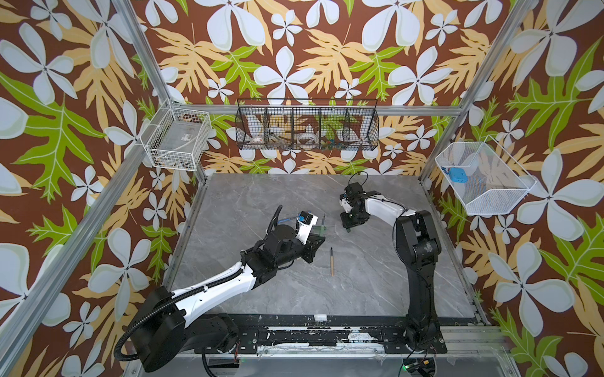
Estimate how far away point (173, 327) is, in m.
0.399
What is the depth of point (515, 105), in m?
0.724
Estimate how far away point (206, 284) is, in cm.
48.8
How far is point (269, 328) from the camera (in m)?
0.786
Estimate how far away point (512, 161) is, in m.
0.719
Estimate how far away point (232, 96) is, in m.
0.922
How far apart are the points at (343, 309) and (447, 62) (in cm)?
96.0
